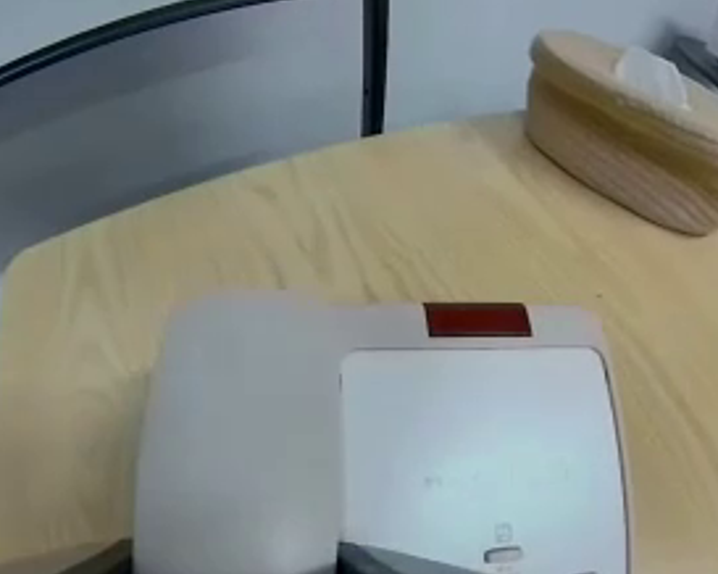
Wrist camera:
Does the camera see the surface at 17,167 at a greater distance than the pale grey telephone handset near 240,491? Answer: Yep.
